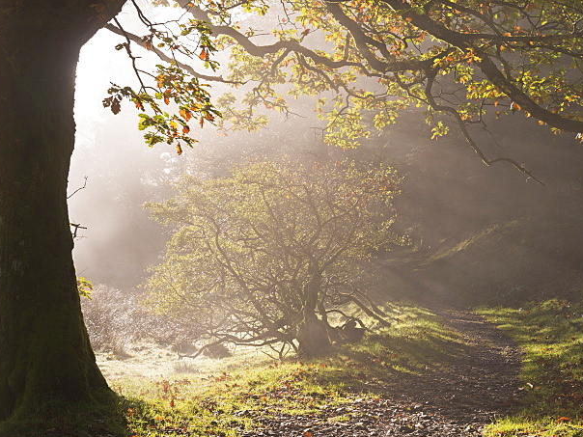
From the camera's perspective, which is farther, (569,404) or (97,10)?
(569,404)

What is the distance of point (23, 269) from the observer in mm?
6987

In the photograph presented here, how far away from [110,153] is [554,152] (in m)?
50.3

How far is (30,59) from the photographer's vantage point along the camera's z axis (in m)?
7.19

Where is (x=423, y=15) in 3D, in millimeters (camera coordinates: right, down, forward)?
(1914, -2970, 8254)

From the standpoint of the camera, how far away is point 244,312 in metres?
17.5

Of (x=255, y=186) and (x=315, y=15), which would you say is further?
(x=255, y=186)

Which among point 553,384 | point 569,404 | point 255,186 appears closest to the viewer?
point 569,404

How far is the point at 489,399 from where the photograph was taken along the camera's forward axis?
35.8 feet

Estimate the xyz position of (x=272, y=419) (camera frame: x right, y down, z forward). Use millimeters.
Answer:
(-310, 3104, 8902)

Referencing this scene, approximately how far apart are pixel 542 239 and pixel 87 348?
2892 cm

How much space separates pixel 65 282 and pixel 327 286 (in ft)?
37.7

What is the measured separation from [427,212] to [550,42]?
112 ft

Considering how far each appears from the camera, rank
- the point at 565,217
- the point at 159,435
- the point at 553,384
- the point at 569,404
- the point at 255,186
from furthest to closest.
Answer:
the point at 565,217 → the point at 255,186 → the point at 553,384 → the point at 569,404 → the point at 159,435

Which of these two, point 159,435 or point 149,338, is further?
point 149,338

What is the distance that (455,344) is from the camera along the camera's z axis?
17511 millimetres

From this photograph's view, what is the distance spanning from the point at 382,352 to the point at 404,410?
19.5ft

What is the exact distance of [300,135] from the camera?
45.9m

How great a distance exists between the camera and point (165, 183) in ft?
190

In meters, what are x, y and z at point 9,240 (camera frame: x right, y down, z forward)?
(-3.62, 0.29, 6.99)

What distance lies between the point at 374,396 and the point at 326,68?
7065 mm

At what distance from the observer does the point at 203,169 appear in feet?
133

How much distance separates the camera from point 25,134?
711cm
